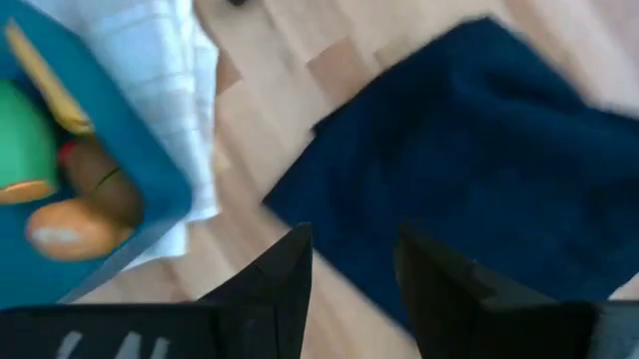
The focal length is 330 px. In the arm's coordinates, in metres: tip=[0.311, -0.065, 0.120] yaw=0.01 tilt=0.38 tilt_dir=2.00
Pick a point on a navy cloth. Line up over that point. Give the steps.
Navy cloth: pixel (466, 151)
Where the gripper would land: (368, 204)
Offset right in the picture ≈ 0.062 m
Offset up in the picture ≈ 0.036 m
Picture right, in the arm's axes = (cos(yaw), sin(yaw)) = (cos(0.01), sin(0.01)) = (1.000, 0.010)
Picture up, in the arm's axes = (-sin(yaw), cos(yaw)) = (-0.010, 1.000)
Move = offset right * picture right + offset up * picture up = 0.062 * (1.000, 0.010) + 0.036 * (-0.010, 1.000) = (0.062, 0.037) m
Goal = tip + move = (0.311, -0.065) + (0.062, 0.037) = (0.373, -0.028) m
Length of the move = sqrt(0.062^2 + 0.037^2) = 0.072 m
Already lined up (within 0.02 m)? 0.072 >= 0.02, so no
